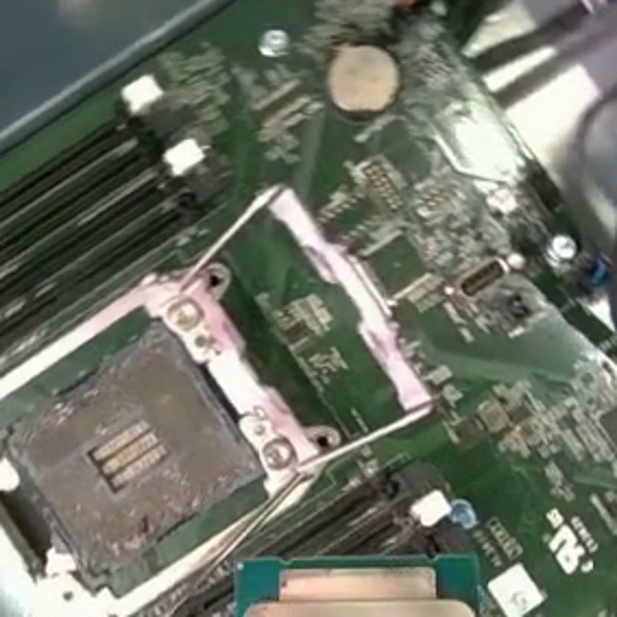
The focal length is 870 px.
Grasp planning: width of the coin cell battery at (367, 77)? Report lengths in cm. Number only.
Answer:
2.1
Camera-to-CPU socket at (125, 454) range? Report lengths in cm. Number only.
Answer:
24.1
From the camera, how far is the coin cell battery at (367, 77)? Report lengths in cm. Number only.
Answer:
24.0
